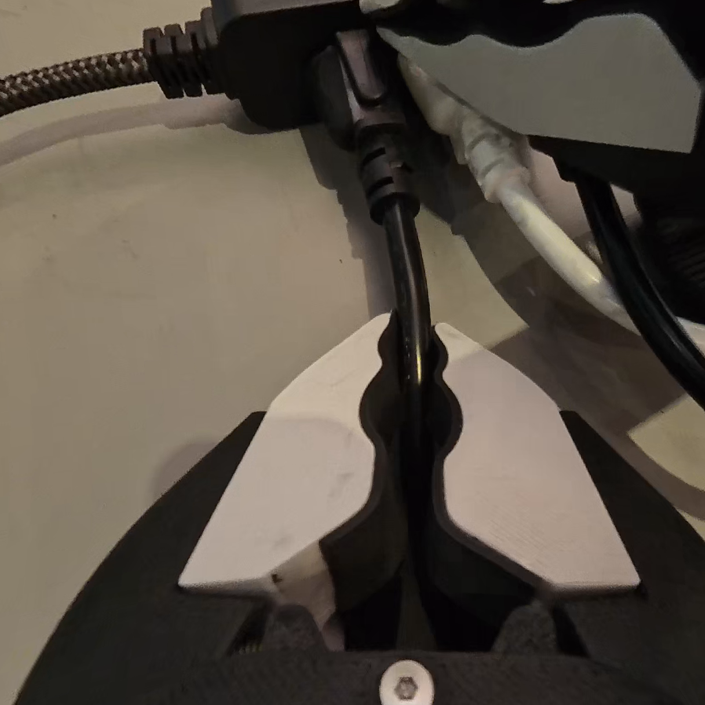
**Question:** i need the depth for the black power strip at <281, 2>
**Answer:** 0.133 m

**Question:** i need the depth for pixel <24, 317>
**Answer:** 0.158 m

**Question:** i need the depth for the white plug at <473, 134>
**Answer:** 0.130 m

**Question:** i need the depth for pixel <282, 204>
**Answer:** 0.162 m

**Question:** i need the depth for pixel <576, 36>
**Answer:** 0.089 m

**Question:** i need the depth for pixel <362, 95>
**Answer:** 0.131 m

